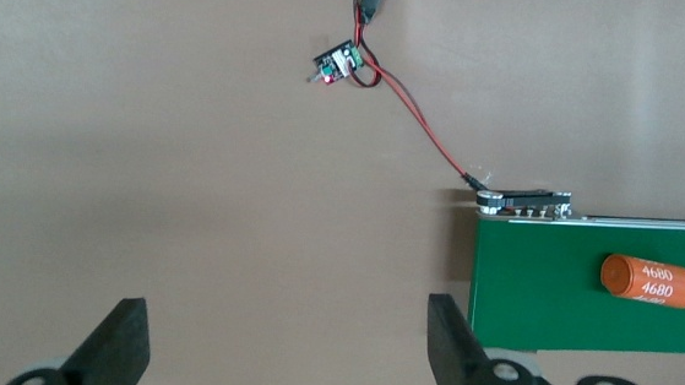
Before grasping the small circuit board at pixel <335, 65>, what lateral and vertical alignment move is needed?
Answer: 26 millimetres to the right and 99 millimetres up, roughly.
please estimate depth for the small circuit board at pixel <335, 65>
Answer: 552 millimetres from the camera.
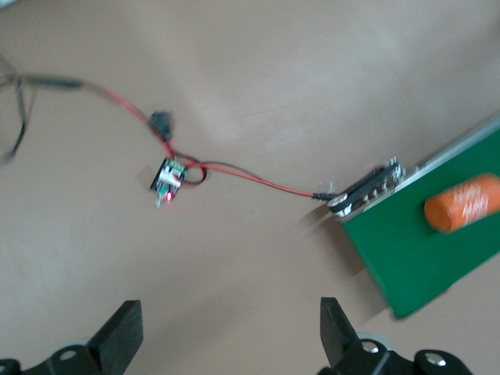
Before grasping the orange cylinder, what lateral and vertical alignment move is needed?
Answer: 286 millimetres to the right and 33 millimetres up, roughly.
please estimate depth for the small circuit board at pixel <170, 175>
Answer: 410 millimetres from the camera.
